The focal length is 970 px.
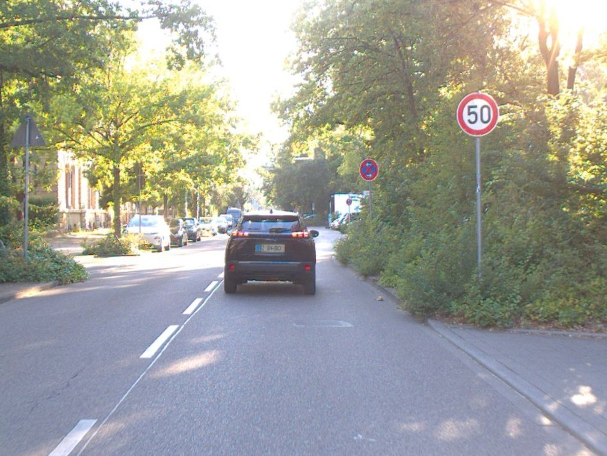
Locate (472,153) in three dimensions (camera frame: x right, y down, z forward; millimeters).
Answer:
(3639, -1516, 20893)

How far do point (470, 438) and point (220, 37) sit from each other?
1720cm

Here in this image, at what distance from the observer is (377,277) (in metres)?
22.1

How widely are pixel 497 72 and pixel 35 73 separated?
38.9ft

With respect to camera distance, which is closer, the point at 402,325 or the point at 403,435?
the point at 403,435

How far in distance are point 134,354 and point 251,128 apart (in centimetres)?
6864

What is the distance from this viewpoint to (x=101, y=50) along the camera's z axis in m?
25.4

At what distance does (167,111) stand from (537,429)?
35.8 metres

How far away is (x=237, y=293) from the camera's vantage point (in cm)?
1845

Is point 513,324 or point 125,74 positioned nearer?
point 513,324

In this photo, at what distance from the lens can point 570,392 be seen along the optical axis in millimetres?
8245

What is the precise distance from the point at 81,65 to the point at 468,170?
12208 millimetres

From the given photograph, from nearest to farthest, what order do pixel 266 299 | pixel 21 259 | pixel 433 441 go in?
pixel 433 441 < pixel 266 299 < pixel 21 259

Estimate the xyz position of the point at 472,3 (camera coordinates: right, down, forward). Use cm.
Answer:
(366, -463, 2093)

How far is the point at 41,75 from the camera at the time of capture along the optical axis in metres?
25.3

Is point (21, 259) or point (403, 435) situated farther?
point (21, 259)

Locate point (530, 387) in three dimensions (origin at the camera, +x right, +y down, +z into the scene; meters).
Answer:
(1.97, 1.31, 8.46)

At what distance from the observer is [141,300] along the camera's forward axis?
17119mm

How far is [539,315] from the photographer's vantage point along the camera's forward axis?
12.6m

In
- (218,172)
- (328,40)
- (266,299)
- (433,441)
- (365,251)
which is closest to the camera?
(433,441)

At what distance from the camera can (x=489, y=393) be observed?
8.30 metres

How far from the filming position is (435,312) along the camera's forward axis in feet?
45.3

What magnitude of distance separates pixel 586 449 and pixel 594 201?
31.1 ft
